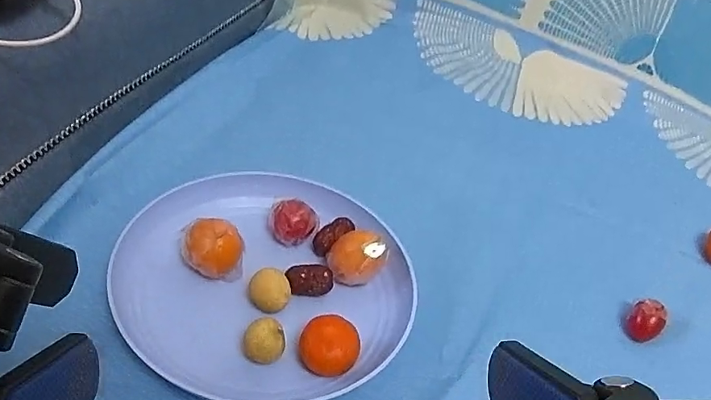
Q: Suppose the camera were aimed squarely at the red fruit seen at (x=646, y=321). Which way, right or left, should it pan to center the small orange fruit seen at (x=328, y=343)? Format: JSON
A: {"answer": "left"}
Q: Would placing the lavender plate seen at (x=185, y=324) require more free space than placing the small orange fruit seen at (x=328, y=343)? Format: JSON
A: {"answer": "yes"}
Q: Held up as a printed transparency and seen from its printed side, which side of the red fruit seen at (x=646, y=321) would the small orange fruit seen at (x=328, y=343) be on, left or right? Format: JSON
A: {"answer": "left"}
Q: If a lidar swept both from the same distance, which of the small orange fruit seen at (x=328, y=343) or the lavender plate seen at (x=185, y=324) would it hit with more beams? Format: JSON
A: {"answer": "the lavender plate"}
